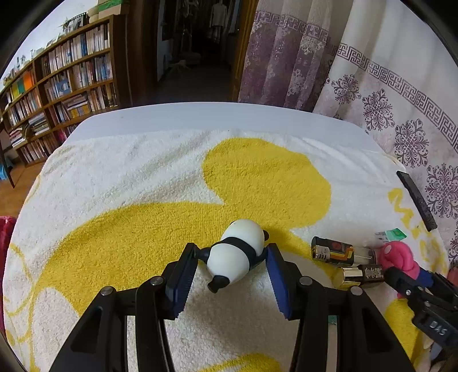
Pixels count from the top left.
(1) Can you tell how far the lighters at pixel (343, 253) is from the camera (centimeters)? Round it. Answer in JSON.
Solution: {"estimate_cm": 13}
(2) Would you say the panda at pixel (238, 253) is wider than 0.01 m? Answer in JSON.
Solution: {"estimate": true}
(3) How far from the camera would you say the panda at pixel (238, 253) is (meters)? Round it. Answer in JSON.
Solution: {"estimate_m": 0.10}
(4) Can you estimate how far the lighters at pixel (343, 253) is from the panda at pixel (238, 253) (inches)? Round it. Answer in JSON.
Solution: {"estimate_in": 4}
